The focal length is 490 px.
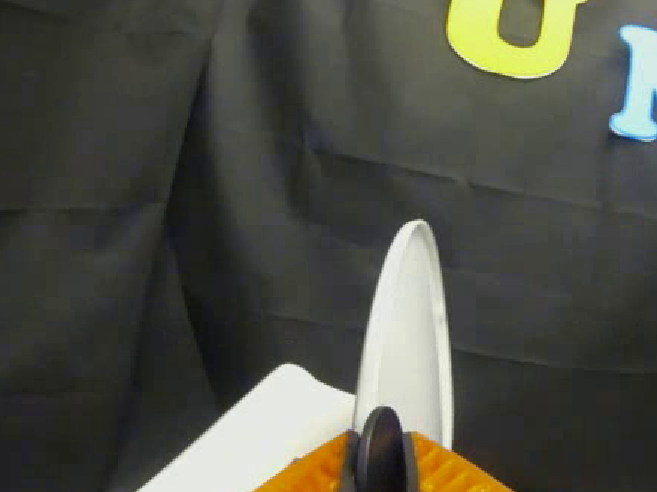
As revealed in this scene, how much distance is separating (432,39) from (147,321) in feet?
2.860

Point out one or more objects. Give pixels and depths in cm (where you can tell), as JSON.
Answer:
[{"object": "black cloth wall", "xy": [23, 124], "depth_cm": 61.5}, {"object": "white toilet lid", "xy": [406, 333]}]

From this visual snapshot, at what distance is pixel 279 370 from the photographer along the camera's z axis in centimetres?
46.6

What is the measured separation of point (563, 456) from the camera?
969mm

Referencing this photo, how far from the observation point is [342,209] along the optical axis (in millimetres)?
977

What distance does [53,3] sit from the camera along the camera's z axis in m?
0.598

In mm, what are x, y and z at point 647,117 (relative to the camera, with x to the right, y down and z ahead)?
(695, -329, 878)

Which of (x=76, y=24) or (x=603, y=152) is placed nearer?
(x=76, y=24)

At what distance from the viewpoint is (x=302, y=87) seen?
94.8 centimetres

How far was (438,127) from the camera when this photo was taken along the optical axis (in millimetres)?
945

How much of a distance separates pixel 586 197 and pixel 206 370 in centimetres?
90.8

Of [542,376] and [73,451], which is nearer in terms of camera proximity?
[73,451]

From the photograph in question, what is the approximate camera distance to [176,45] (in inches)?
33.62

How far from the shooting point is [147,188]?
0.855 metres

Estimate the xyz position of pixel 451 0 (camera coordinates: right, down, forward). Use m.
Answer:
(0.258, -0.631, 0.939)

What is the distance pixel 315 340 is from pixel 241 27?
77.8cm

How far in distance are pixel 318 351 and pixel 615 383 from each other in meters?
0.674
